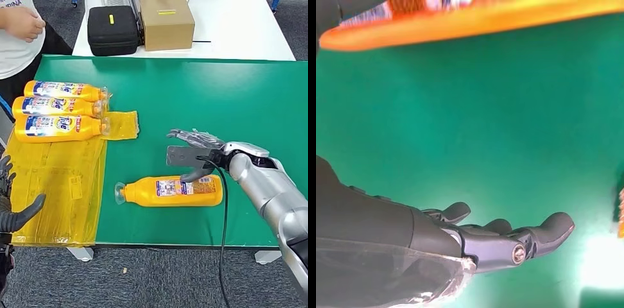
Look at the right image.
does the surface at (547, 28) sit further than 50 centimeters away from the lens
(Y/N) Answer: N.
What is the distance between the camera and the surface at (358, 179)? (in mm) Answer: 345 millimeters.
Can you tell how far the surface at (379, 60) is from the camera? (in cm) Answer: 24.5 centimeters.
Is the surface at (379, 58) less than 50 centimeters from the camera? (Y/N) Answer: Y.
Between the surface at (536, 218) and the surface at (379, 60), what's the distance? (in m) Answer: 0.261 meters.
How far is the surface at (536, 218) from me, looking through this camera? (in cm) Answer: 36.0 centimeters.
